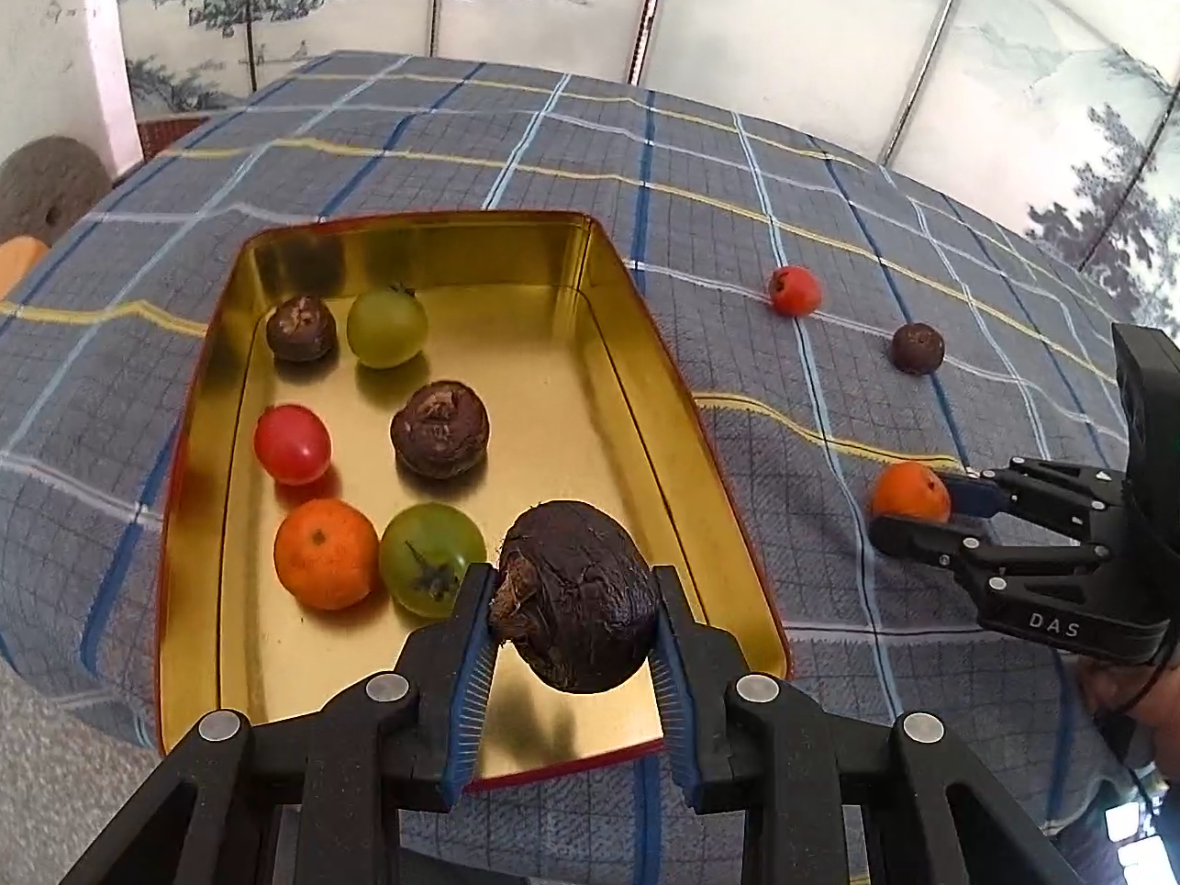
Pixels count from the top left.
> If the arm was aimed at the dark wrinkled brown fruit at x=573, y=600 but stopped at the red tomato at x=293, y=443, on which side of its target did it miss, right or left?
left
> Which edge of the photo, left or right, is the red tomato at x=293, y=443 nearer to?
left
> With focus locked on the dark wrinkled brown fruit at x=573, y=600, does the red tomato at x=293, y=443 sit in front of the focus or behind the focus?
behind the focus
